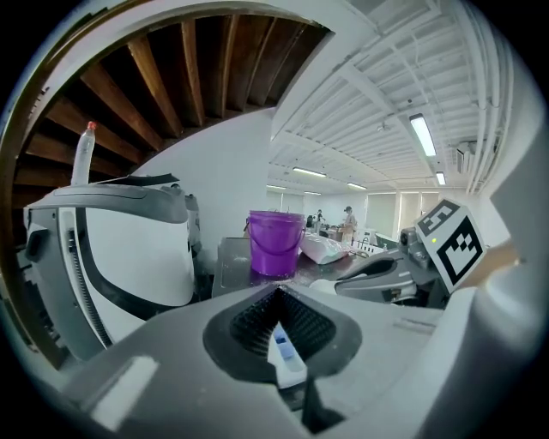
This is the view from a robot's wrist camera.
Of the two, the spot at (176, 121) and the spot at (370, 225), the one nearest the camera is the spot at (176, 121).
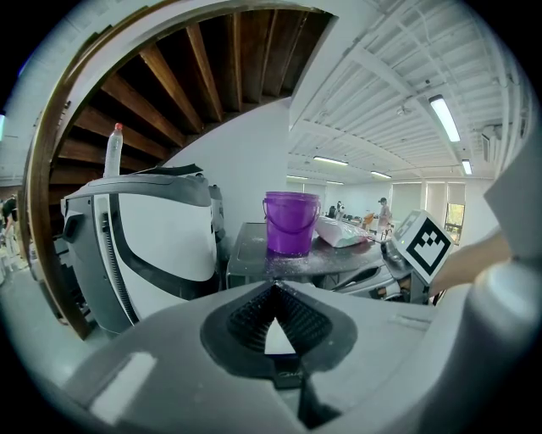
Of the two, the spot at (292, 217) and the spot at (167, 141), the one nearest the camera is the spot at (292, 217).
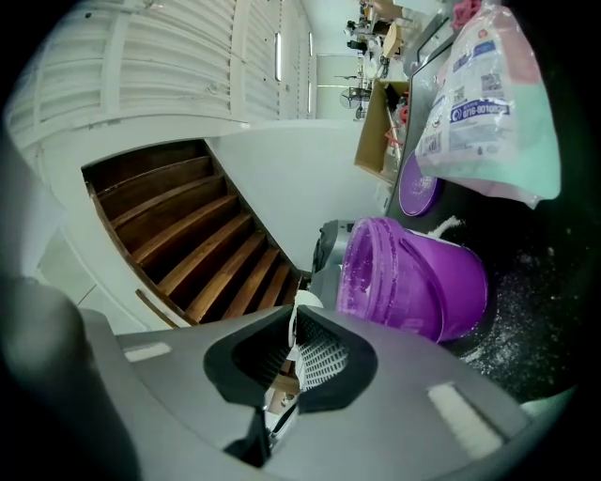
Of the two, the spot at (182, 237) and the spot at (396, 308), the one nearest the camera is the spot at (396, 308).
